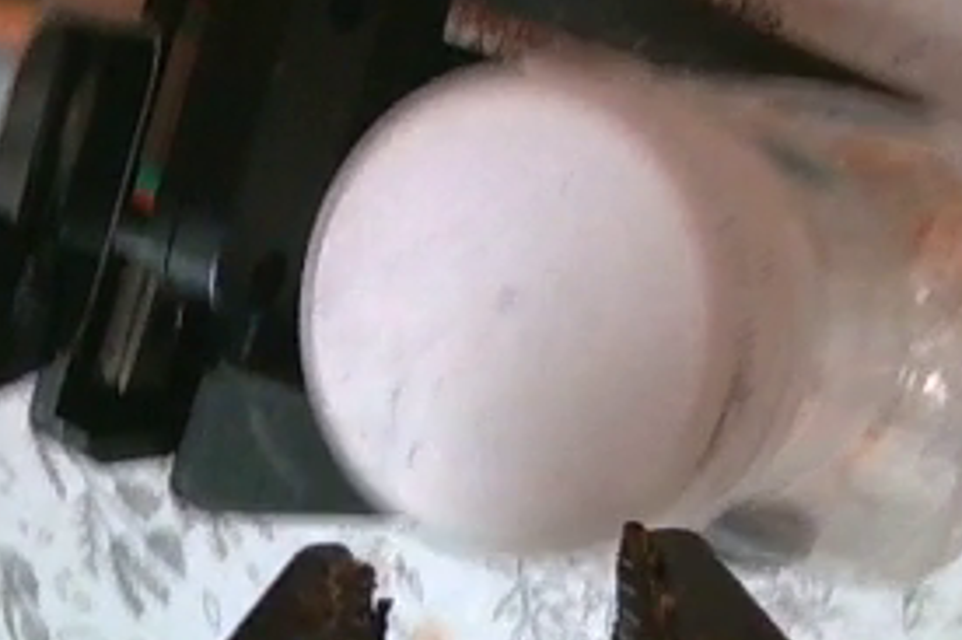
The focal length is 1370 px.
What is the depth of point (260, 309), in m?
0.187
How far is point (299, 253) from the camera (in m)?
0.190
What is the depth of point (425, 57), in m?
0.206
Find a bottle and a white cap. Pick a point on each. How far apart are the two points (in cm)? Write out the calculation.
Bottle: at (613, 292), depth ~ 10.0 cm
White cap: at (519, 299), depth ~ 10.4 cm
Gap across the image ~ 0.7 cm
Depth gap = 10.4 - 10.0 = 0.4 cm
Straight-line distance = sqrt(gap across the image**2 + depth gap**2) = sqrt(0.7**2 + 0.4**2) = 0.8 cm
